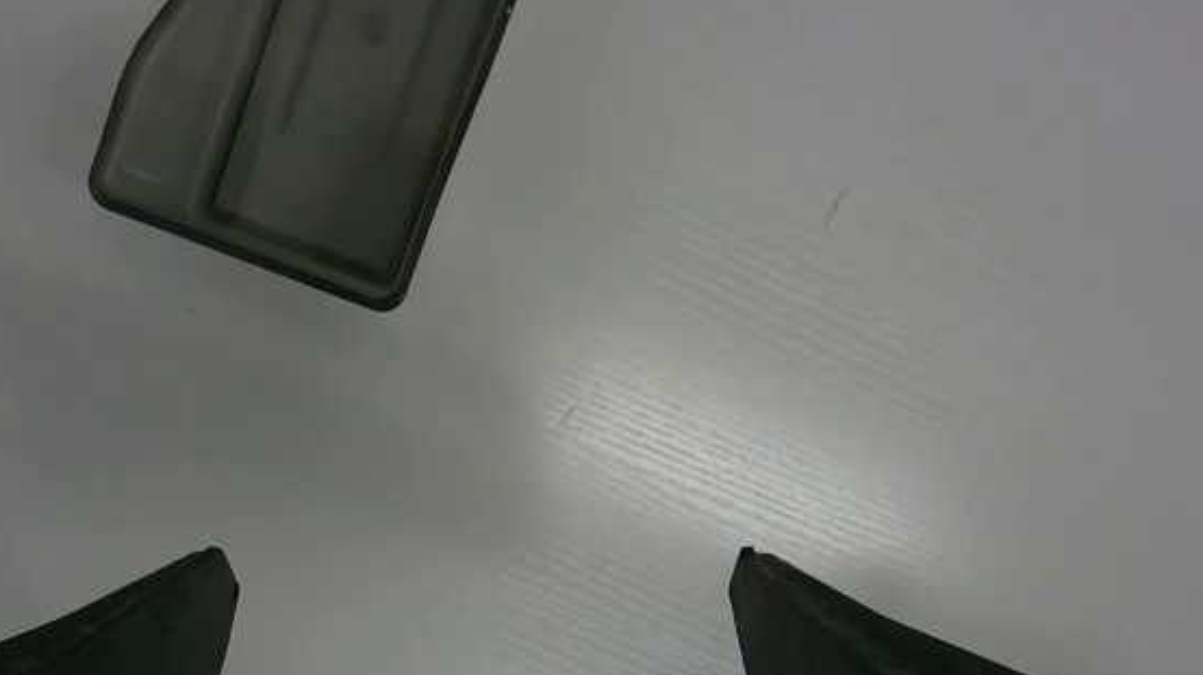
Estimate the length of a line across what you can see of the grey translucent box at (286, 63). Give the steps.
True size ≈ 9.6 cm
Opposite edges: (157, 15), (466, 132)
Apparent size = √((466 − 157)² + (132 − 15)²) = 330 px
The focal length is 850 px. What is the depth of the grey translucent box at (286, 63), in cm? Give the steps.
Distance = focal length × true size ÷ apparent size = 850 × 9.6 ÷ 330 = 24.7 cm
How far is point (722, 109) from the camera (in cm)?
27.3
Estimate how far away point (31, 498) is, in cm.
27.4
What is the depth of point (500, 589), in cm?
29.2
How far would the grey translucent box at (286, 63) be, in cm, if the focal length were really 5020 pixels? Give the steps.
Distance = focal length × true size ÷ apparent size = 5020 × 9.6 ÷ 330 = 146.0 cm
